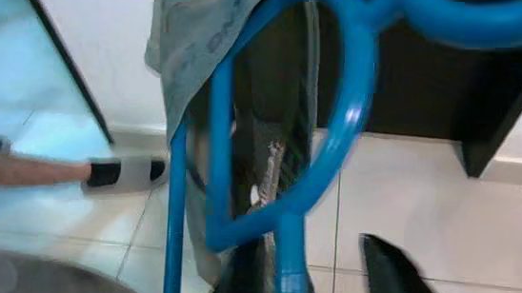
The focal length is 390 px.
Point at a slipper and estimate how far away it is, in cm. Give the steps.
Position in the image: (128, 175)
Edges: (123, 157), (125, 193)
Apparent span = √((125 - 123)² + (193 - 157)²) = 36 px
Real span ≈ 10.2 cm
Depth = focal length × real span / apparent span = 390 × 10.2 / 36 = 110.5 cm
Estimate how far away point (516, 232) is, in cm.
99.9
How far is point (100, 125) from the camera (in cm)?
115.3
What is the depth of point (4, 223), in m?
1.045
